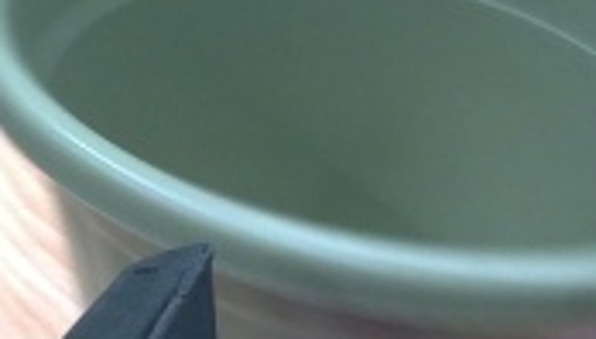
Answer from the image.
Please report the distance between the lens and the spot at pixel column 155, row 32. roughly 10.7 in
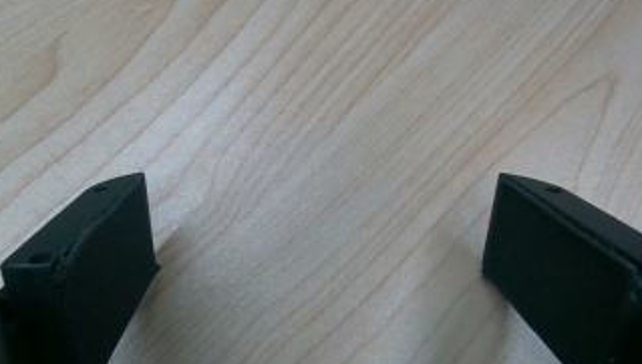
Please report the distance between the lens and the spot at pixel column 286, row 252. roughly 4.0 in
